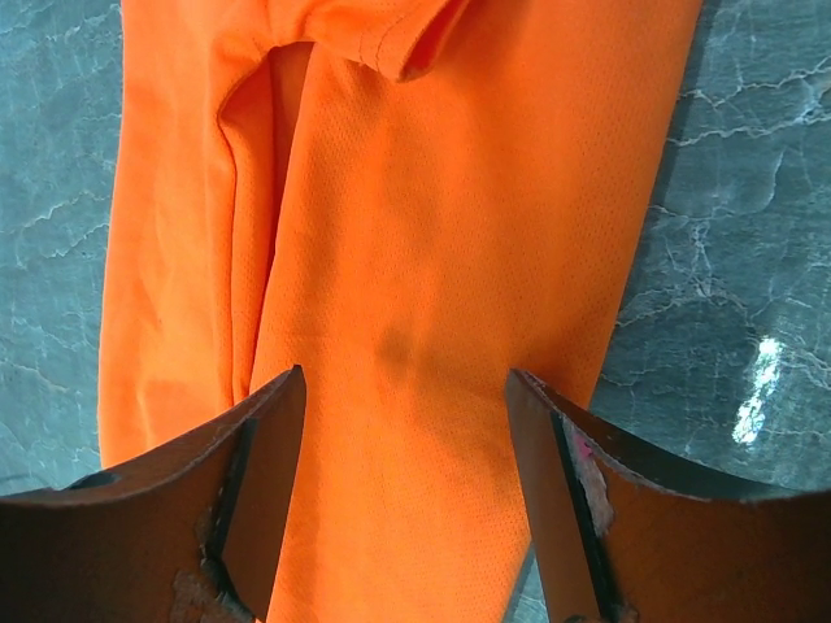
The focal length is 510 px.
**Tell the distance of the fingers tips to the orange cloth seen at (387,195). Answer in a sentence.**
Measured from the fingertips, the orange cloth seen at (387,195) is 0.057 meters away.

